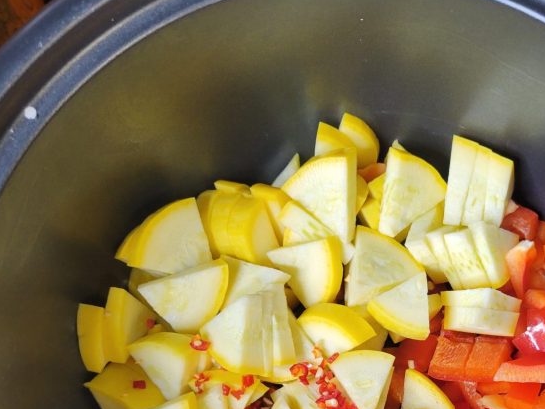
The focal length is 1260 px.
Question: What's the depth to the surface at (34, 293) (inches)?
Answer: 16.4 inches from the camera.

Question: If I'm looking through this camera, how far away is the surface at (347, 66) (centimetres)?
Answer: The depth is 44.3 centimetres.

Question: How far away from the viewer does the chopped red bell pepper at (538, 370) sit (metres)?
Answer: Roughly 0.437 metres.

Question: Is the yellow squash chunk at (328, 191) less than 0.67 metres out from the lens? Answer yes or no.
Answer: Yes.

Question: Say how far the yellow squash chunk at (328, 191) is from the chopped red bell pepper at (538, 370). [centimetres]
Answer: Around 9.8 centimetres.

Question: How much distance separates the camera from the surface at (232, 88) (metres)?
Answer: Somewhere near 0.440 metres.

